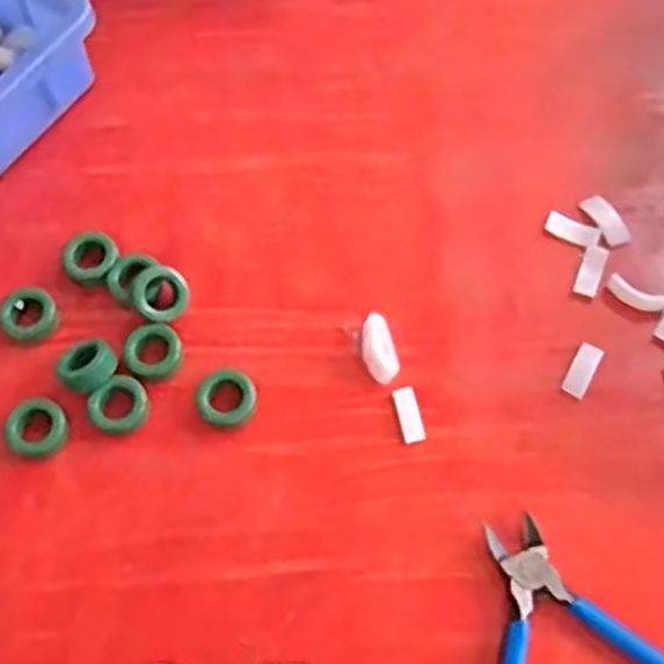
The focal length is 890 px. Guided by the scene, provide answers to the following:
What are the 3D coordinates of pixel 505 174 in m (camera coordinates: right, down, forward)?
(0.105, -0.095, 0.538)

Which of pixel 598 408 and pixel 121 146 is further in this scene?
pixel 121 146

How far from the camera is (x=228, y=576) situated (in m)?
0.43

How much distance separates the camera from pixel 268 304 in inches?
19.82

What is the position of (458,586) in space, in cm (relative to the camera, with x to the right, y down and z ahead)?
(6.1, 12.4, 42.8)

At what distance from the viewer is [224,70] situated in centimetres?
59.0

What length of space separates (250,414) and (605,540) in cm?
18.9

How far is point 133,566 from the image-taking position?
1.424 ft

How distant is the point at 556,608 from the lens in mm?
418

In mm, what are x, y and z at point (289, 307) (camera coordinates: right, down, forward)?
(-24, -14, 500)

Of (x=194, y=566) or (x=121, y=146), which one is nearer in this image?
(x=194, y=566)

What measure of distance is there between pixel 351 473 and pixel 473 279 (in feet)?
0.43

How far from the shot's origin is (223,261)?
520 mm

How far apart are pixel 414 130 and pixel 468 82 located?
52 mm

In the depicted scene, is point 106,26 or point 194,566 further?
point 106,26

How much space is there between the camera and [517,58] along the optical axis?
0.58 m

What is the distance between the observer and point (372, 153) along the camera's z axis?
1.809 feet

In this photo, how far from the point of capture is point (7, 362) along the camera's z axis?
1.602 ft

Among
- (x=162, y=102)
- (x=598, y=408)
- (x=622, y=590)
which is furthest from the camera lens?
(x=162, y=102)

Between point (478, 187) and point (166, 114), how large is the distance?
8.00 inches

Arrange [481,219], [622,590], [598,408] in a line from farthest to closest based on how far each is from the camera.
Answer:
[481,219] → [598,408] → [622,590]

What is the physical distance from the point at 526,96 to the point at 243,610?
1.174 feet

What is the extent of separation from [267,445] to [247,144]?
0.661 ft
